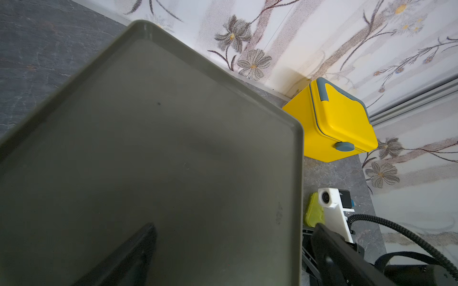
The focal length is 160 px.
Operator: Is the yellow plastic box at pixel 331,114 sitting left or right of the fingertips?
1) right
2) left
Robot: 1) right
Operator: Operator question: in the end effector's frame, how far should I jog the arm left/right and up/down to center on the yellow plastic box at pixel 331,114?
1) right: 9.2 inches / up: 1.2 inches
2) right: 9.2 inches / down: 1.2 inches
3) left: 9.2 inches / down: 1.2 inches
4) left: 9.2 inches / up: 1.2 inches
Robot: 2) right: 9.2 inches / down: 1.2 inches
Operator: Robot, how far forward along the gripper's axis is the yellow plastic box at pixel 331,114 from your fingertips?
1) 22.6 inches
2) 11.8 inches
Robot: 2) 11.8 inches
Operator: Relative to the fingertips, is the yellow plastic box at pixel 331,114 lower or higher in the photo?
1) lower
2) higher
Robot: 2) higher
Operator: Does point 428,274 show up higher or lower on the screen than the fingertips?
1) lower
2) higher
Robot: 1) lower
